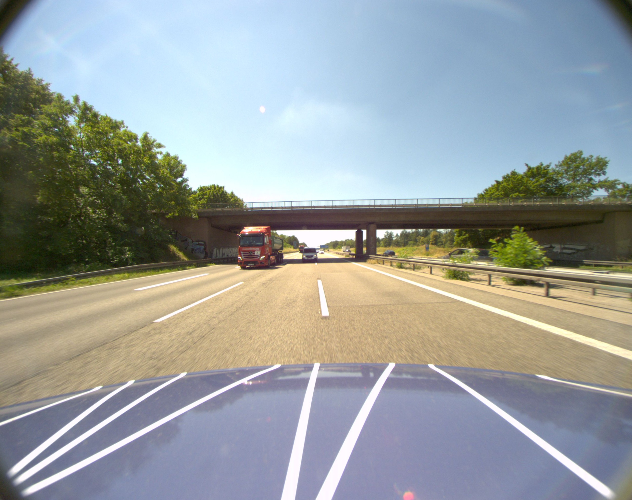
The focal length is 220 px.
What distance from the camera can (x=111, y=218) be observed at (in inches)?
724

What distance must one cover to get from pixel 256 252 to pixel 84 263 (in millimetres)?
13216

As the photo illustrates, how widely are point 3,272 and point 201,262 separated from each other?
1216cm

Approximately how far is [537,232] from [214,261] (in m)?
44.9

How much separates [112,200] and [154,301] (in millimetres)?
15366

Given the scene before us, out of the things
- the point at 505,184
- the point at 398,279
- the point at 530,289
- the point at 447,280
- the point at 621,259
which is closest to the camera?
the point at 530,289

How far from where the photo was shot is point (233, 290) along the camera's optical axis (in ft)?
31.1

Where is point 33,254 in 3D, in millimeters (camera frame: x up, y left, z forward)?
(-111, 19381, 15148)

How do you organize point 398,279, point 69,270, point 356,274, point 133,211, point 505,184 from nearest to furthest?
point 398,279, point 356,274, point 69,270, point 133,211, point 505,184

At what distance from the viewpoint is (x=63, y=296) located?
885 cm

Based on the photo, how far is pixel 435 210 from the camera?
2490cm

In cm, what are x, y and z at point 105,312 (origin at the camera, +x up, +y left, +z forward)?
(-173, 613, 642)

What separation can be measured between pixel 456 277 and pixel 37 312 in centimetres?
1515

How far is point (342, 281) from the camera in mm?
11286

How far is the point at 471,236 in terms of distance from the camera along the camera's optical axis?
48.1 meters

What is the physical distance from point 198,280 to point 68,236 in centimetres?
1211

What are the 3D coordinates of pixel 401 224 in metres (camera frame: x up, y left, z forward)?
(4.27, -12.80, 33.63)

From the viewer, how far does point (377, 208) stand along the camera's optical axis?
26.9 metres

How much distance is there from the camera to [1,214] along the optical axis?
14510 millimetres

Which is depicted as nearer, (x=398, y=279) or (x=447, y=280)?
(x=447, y=280)

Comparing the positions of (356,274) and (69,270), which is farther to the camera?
(69,270)

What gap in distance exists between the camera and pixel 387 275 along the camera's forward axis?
43.9 feet

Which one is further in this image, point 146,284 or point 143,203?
point 143,203
